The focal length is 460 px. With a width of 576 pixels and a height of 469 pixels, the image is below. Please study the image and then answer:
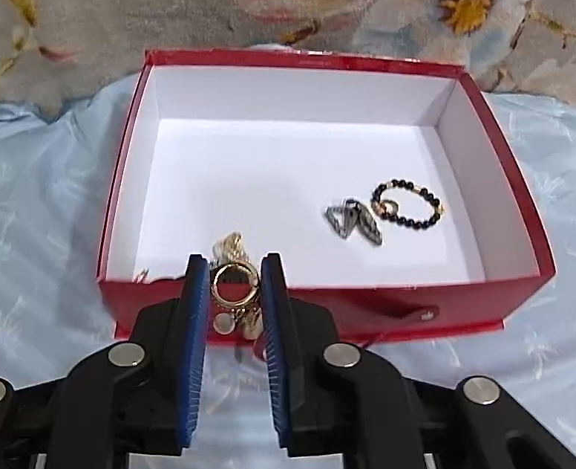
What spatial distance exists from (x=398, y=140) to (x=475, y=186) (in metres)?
0.104

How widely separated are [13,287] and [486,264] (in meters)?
0.416

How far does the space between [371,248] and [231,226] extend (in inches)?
4.91

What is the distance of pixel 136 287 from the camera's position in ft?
0.867

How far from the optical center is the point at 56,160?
0.405 m

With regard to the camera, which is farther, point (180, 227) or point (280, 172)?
point (280, 172)

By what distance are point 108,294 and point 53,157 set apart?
0.210 meters

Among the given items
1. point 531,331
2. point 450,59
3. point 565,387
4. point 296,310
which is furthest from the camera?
point 450,59

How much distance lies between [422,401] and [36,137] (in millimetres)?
458

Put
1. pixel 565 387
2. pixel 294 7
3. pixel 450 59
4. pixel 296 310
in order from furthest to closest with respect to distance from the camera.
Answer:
pixel 450 59, pixel 294 7, pixel 565 387, pixel 296 310

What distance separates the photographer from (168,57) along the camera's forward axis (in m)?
0.395

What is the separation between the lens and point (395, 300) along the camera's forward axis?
0.298m

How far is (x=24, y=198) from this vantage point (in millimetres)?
369

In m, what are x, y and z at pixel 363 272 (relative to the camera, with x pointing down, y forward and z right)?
(0.033, 0.389, 0.065)

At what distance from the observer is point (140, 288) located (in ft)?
0.873

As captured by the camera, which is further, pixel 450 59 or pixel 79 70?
pixel 450 59

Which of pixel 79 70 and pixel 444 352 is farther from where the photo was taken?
pixel 79 70

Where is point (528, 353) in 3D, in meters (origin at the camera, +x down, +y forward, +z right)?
(0.113, 0.357, 0.212)

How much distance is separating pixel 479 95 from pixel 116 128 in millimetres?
365

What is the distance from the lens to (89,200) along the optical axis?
1.285 feet

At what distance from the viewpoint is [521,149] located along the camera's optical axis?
0.492m

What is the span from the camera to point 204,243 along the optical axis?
15.16 inches

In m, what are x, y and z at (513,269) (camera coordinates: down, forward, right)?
(0.037, 0.357, 0.192)
